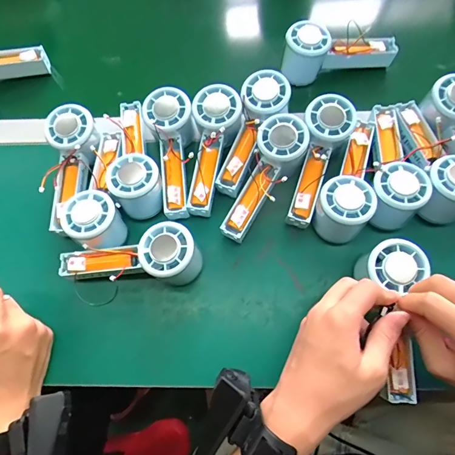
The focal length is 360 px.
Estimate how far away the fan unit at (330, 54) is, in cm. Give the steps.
Edges: (285, 36), (398, 52)
True span: about 15.2 cm
Span in the image = sqrt((398 - 285)^2 + (52 - 36)^2) = 114 px
Depth = focal length * true span / span in the image = 360 * 15.2 / 114 = 48.0 cm
